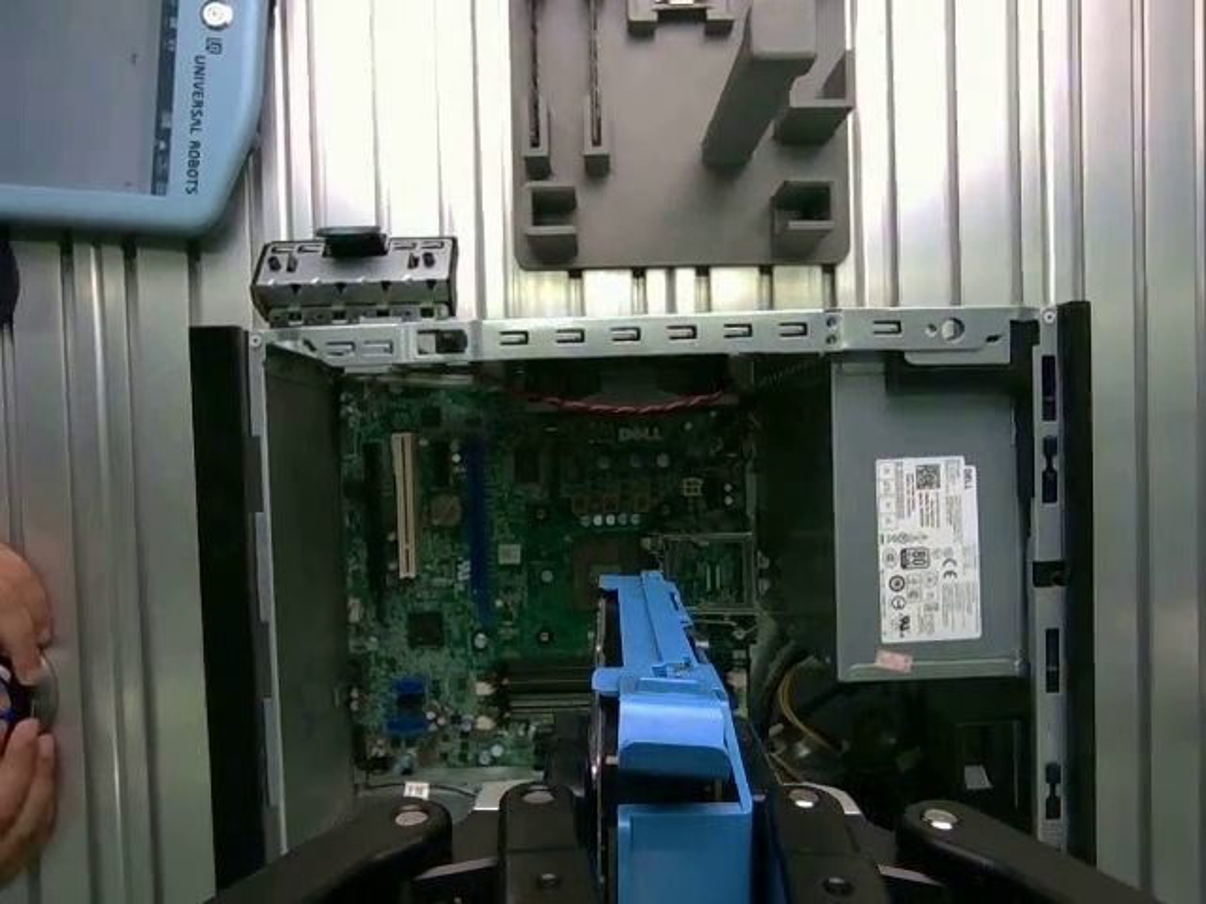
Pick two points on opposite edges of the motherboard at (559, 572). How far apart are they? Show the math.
Real size ≈ 24.6 cm
Opposite edges: (348, 579), (756, 567)
Apparent size = √((756 - 348)² + (579 - 567)²) = 408 px
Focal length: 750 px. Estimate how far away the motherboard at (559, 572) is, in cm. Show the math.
Distance = focal length × real size / apparent size = 750 × 24.6 / 408 = 45.2 cm
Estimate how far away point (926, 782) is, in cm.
45.4
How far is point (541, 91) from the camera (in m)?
0.45
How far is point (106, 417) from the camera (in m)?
0.47
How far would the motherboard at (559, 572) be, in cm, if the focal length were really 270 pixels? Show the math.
Distance = focal length × real size / apparent size = 270 × 24.6 / 408 = 16.3 cm
